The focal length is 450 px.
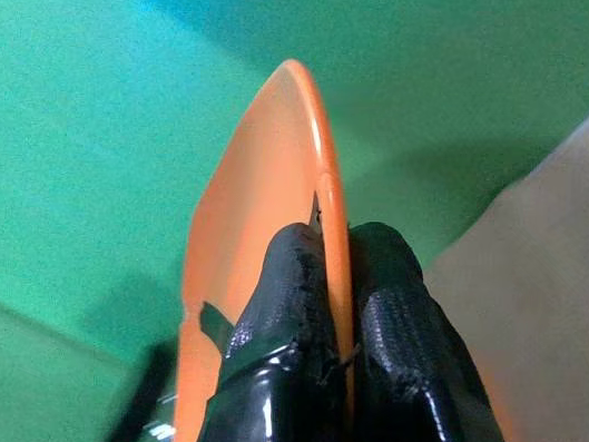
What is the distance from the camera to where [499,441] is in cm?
5.8

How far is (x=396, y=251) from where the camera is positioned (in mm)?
76

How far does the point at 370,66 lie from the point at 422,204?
111mm

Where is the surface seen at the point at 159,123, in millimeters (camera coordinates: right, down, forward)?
(-97, -71, 323)

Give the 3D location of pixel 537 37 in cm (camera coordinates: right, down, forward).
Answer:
(14.4, -10.9, 25.9)

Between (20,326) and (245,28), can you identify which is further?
(20,326)

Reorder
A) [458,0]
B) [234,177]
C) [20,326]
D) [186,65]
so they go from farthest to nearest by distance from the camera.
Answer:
[20,326], [186,65], [458,0], [234,177]

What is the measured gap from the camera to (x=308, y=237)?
0.079 m

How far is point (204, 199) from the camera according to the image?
259 millimetres

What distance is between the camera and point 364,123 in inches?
11.90

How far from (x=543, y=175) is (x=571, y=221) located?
0.147 ft

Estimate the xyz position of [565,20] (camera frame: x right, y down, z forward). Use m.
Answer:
(0.157, -0.116, 0.252)

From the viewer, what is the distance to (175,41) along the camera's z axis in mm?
288

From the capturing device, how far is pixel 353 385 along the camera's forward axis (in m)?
0.065

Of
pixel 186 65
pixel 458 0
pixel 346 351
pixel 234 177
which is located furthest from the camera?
pixel 186 65

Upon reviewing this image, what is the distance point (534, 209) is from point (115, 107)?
0.306 meters

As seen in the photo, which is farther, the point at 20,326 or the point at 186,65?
the point at 20,326

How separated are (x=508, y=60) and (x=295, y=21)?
0.132 m

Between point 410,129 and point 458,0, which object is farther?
point 410,129

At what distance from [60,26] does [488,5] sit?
0.885 feet

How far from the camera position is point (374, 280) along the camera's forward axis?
70 millimetres

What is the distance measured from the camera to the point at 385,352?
61mm

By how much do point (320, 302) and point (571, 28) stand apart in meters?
0.274
